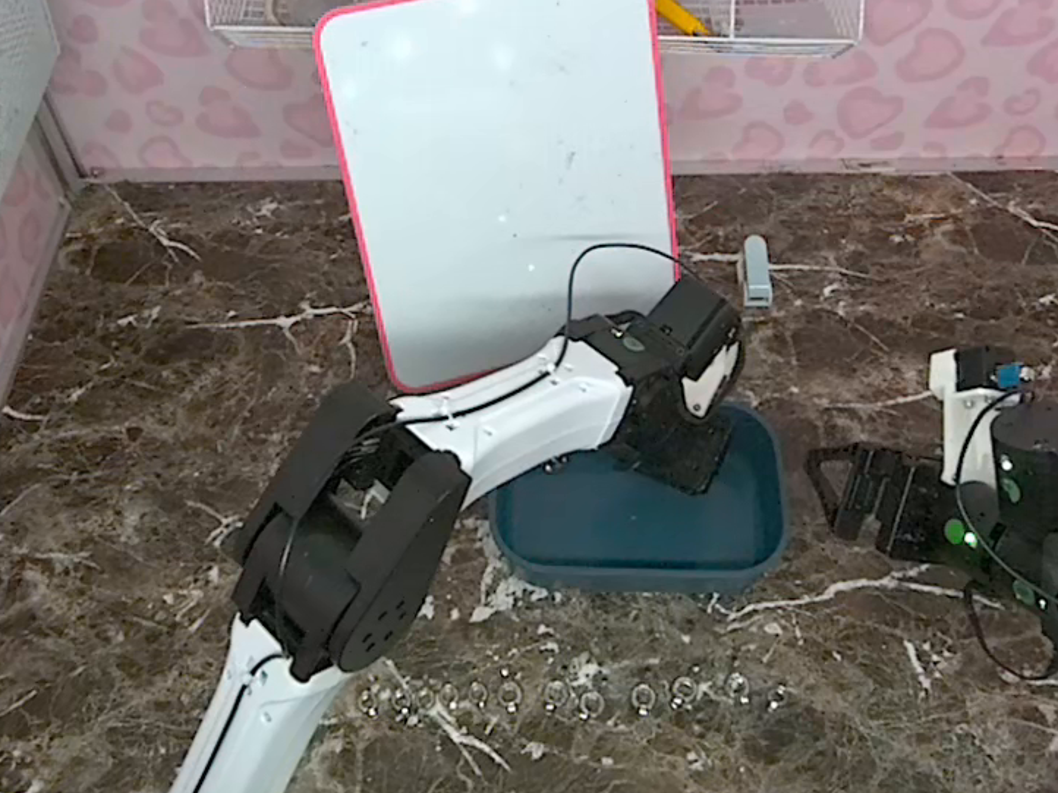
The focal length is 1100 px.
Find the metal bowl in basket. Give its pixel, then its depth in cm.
(296, 2), 94.7 cm
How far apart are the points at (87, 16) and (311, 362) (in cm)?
42.6
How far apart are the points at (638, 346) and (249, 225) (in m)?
0.59
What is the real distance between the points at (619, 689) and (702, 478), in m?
0.18
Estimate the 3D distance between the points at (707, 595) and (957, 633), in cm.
20.3
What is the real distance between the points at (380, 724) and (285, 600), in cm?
33.0
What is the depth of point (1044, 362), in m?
1.07
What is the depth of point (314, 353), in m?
1.08
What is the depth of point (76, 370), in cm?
107.1
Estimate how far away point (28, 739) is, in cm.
85.2
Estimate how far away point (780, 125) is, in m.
1.24
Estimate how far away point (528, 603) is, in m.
0.92
